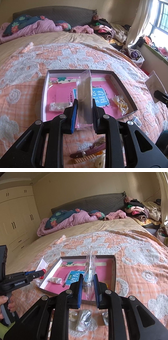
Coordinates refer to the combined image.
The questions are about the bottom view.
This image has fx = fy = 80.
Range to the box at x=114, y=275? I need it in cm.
approximately 25.5 centimeters
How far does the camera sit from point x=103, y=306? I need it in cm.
approximately 6.2 centimeters
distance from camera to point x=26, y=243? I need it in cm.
approximately 201.4 centimeters
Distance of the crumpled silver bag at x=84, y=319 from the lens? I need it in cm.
approximately 16.7 centimeters
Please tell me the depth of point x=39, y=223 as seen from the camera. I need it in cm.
approximately 246.2 centimeters
